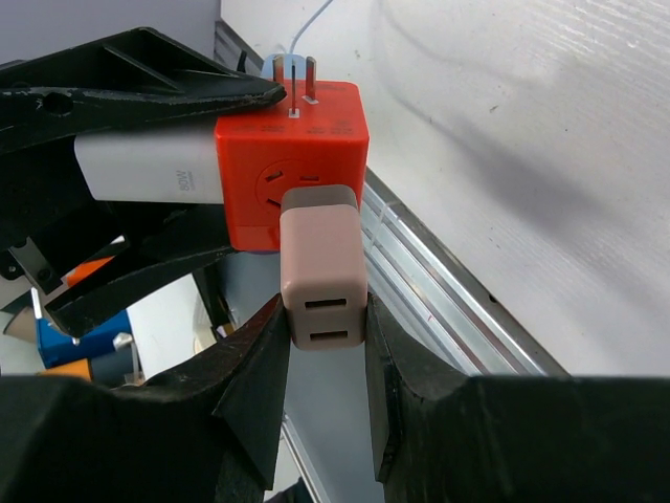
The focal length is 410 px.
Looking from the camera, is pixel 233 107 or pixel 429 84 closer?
pixel 233 107

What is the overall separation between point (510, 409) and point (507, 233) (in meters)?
0.268

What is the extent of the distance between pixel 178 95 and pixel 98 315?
112 mm

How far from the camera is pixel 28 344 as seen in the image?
2.407 m

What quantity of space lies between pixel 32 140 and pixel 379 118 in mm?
278

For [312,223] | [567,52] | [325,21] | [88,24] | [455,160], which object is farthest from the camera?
[88,24]

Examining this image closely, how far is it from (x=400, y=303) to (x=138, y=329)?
265.1cm

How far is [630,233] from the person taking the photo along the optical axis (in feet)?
0.704

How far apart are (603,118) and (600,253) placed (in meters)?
0.073

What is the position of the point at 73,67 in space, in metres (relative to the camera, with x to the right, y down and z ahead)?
(-0.111, -0.075, 0.167)

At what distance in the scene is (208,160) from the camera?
0.163m

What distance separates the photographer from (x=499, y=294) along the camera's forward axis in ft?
0.969

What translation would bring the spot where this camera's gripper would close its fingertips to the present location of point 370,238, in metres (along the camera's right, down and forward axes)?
(0.032, -0.030, 0.268)

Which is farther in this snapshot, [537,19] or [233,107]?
[537,19]

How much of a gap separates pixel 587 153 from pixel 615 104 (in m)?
0.027

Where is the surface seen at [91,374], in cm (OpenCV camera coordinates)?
(-147.9, 73.4, 239.1)

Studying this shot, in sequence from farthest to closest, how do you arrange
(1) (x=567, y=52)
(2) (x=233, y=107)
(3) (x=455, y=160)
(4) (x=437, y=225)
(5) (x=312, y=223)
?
(4) (x=437, y=225)
(3) (x=455, y=160)
(1) (x=567, y=52)
(2) (x=233, y=107)
(5) (x=312, y=223)

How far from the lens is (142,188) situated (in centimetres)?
17.1

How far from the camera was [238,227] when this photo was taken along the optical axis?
179 mm

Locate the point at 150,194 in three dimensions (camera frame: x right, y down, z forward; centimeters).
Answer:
(-8.2, -2.3, 17.4)

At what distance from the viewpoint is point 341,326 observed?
107 millimetres

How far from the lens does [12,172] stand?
161 millimetres

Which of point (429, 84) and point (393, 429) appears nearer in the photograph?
point (393, 429)

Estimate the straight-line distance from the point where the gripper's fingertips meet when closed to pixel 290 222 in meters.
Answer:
0.034

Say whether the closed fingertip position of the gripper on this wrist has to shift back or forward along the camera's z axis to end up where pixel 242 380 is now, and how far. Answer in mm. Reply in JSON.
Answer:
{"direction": "back", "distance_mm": 78}

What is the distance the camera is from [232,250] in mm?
204

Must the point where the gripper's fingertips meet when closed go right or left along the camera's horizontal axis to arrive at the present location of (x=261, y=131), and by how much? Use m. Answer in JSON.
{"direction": "left", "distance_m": 0.026}
